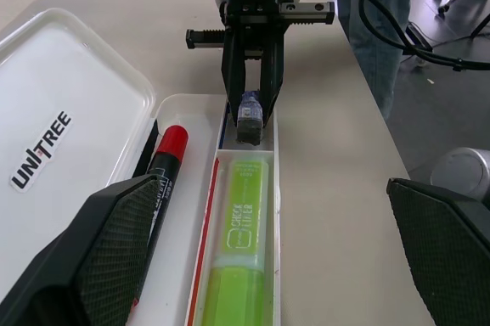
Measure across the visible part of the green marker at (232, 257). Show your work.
Real size ≈ 2.4 cm
Opposite edges: (214, 256), (264, 259)
Size in pixels = √((264 - 214)² + (259 - 256)²) = 50 px
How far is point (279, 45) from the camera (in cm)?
23.1
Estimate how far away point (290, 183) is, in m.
0.216
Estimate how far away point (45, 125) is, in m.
0.175
